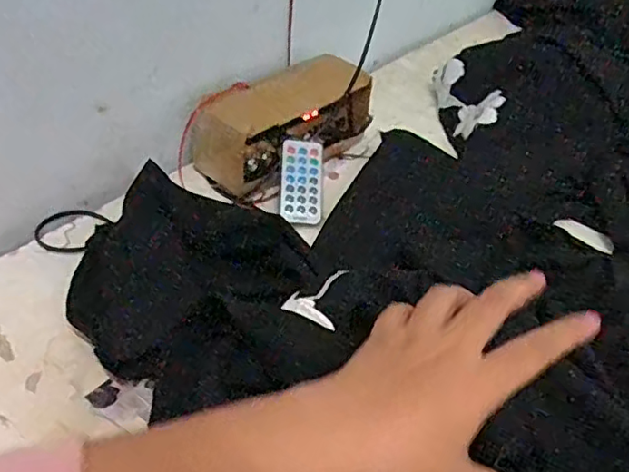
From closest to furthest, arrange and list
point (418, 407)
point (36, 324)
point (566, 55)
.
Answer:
point (418, 407), point (36, 324), point (566, 55)

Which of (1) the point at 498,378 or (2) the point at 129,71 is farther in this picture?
(2) the point at 129,71

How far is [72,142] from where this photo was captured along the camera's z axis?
1.682 feet

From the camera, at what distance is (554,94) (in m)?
0.661

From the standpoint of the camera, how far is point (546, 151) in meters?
0.620

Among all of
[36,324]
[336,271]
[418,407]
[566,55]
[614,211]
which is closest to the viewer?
[418,407]

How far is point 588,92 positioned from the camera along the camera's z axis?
65.6cm

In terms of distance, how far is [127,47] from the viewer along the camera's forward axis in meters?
0.509

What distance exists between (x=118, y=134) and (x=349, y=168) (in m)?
0.232

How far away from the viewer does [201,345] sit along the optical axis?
1.409 ft

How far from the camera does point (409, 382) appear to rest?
0.288m

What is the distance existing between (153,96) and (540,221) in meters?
0.381

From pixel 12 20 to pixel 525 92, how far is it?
51.3 cm

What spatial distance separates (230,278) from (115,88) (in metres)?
0.204

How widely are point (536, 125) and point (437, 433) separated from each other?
1.470 ft

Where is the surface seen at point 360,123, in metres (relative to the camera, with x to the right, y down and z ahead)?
(0.049, -0.119, 0.638)

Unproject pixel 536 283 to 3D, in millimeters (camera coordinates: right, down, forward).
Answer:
(130, 28, 349)

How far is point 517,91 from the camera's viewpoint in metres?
0.670

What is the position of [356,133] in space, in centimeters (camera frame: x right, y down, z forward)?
(4.5, -10.9, 64.1)

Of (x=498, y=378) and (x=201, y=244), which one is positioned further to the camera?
(x=201, y=244)

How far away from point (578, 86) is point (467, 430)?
49.8cm

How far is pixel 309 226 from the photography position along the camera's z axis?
0.542m

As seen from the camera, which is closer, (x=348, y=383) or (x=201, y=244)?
(x=348, y=383)
